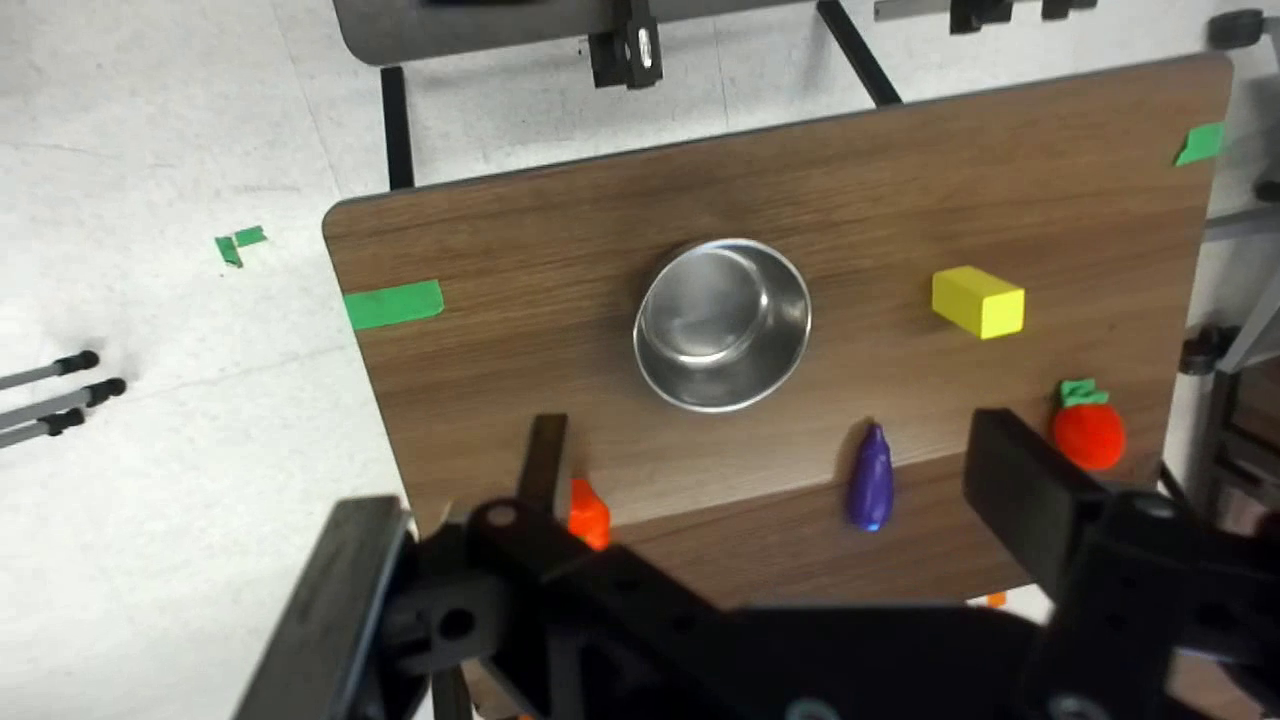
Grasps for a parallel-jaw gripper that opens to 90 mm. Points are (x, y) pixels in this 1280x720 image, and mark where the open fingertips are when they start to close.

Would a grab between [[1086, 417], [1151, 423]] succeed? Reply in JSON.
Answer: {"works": false, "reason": "finger_hits_object"}

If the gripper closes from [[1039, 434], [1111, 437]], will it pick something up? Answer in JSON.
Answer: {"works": true}

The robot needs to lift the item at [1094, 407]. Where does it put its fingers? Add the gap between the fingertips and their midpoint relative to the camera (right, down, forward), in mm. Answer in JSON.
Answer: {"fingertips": [[1038, 444], [1127, 401]], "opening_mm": 80, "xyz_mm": [359, 49, 598]}

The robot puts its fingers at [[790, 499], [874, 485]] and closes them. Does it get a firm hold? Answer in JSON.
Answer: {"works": false, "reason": "finger_hits_object"}

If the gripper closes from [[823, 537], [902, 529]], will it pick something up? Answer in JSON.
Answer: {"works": false, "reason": "misses"}

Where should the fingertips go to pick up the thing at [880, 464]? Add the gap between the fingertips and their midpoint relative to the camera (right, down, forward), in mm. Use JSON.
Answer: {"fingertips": [[843, 484], [899, 479]], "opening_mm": 50, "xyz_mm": [188, 98, 604]}

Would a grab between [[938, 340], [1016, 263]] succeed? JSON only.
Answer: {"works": true}

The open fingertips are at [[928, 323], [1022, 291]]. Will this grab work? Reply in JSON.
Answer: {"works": true}

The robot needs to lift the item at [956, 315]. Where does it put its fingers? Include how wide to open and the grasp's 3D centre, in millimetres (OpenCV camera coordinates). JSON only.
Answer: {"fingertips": [[964, 348], [981, 247]], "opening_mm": 75, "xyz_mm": [233, -45, 518]}

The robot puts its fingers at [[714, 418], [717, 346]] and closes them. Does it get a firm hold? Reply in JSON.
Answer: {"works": true}

